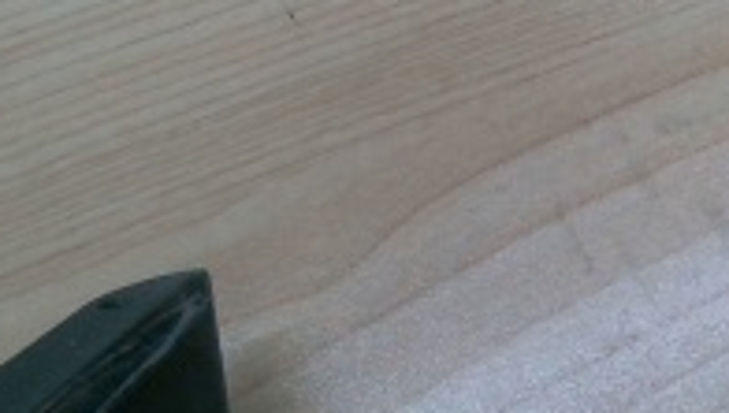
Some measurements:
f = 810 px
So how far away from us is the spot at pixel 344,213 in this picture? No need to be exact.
Its depth is about 11cm.
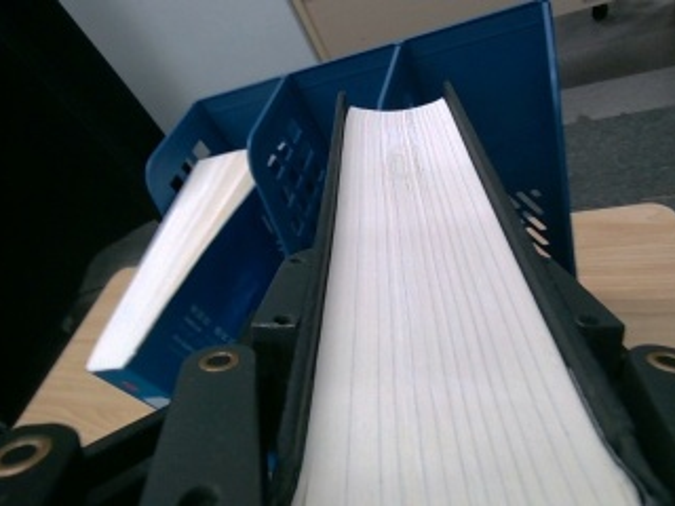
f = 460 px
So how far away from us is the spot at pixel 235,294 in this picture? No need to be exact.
Its depth is about 29cm.
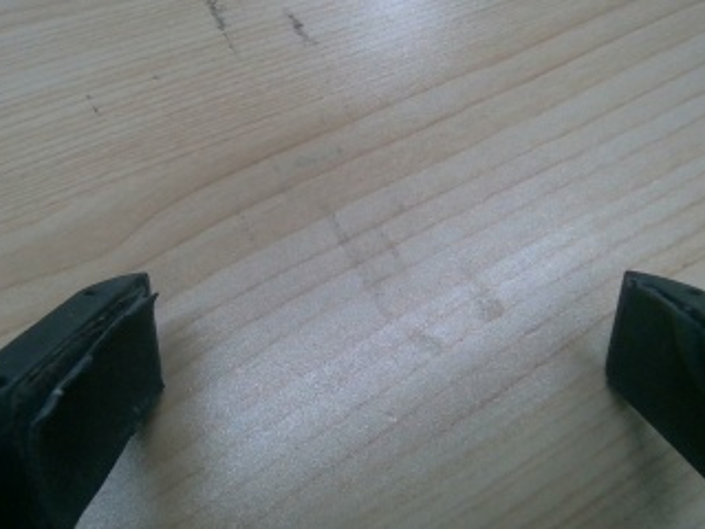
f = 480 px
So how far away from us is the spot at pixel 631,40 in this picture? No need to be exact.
Its depth is about 15cm.
